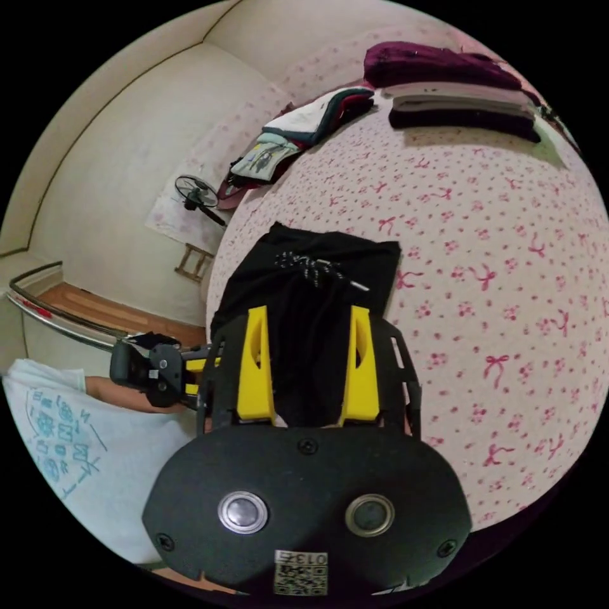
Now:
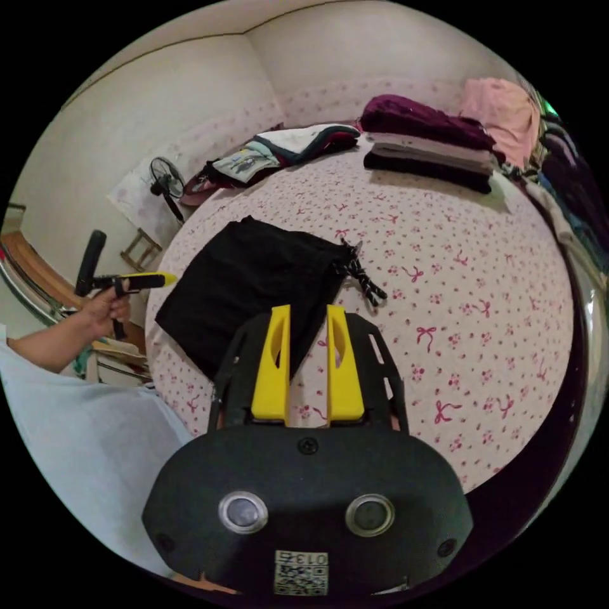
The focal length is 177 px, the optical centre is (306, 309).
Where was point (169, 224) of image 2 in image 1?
[214, 231]
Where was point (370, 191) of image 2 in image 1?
[408, 158]
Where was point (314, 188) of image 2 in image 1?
[343, 167]
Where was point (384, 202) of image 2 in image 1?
[429, 171]
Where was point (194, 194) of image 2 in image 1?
[228, 197]
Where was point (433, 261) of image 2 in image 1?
[506, 254]
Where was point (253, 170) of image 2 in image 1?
[272, 164]
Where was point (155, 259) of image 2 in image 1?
[209, 267]
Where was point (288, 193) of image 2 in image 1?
[316, 180]
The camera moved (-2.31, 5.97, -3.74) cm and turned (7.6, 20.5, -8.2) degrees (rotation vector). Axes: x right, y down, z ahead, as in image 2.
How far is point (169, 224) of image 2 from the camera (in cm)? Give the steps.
Same point in image 1: (214, 231)
Lens distortion: too large to triangulate
Depth by eye ≈ 132.3 cm
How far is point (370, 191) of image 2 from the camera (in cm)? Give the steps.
Same point in image 1: (408, 158)
Lens distortion: too large to triangulate
Depth by eye ≈ 34.2 cm
